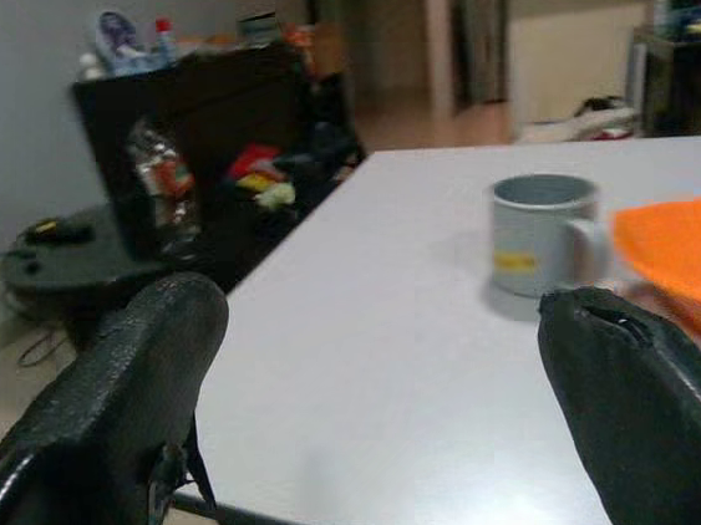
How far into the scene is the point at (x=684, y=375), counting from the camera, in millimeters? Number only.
65
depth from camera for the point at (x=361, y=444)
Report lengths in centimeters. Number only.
28.9
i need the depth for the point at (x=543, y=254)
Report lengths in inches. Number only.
14.6
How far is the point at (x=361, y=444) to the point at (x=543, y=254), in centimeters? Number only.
19.1
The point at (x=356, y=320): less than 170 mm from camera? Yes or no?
No.
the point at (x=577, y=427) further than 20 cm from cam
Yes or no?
No.
